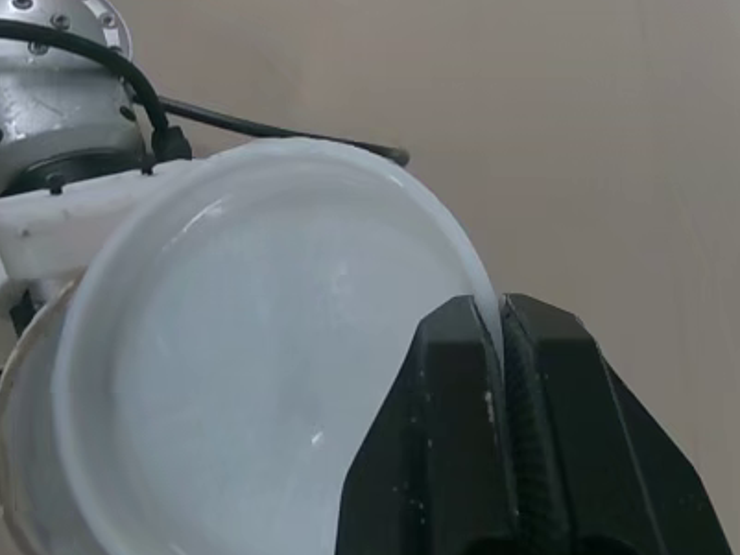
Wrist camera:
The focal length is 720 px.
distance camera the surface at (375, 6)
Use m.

about 0.346 m

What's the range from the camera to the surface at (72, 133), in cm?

about 21.6 cm

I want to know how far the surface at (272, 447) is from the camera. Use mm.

about 116 mm

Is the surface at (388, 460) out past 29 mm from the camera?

yep

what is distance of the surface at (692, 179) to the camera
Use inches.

about 14.4 in

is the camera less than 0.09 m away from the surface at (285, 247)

nope

